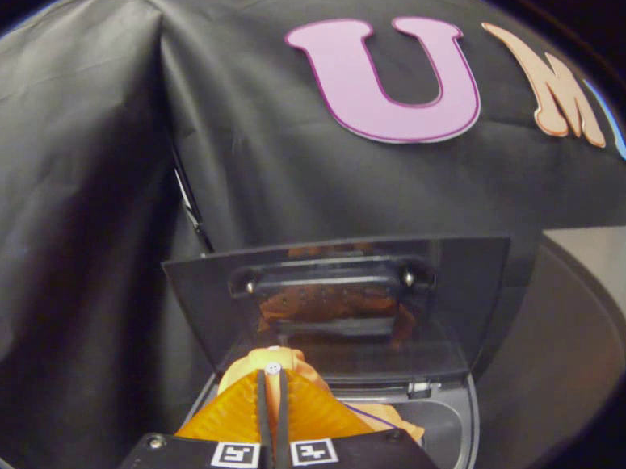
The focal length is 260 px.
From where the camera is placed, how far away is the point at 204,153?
0.445m

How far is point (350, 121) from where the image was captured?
15.42 inches

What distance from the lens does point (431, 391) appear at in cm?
24.0

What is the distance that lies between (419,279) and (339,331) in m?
0.100

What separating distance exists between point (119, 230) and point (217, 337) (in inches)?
8.79

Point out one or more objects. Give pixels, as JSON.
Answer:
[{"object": "dark curved band", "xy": [560, 352]}, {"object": "orange garment", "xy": [249, 366]}, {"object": "small grey washing machine", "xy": [456, 441]}]

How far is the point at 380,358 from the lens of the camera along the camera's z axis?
0.854ft

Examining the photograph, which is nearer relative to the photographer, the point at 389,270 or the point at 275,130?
the point at 389,270

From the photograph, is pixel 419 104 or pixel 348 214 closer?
pixel 419 104

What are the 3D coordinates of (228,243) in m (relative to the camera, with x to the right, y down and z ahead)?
(-0.163, 0.018, 0.498)

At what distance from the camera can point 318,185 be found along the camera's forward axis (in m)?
0.449

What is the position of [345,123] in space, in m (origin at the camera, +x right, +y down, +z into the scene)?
(0.058, -0.209, 0.396)

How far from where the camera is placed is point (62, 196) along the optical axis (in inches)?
8.15

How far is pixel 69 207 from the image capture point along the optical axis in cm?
21.6

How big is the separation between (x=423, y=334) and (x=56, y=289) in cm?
40.8

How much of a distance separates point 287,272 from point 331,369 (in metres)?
0.161

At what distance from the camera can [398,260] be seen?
0.211m

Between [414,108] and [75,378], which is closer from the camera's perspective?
[75,378]
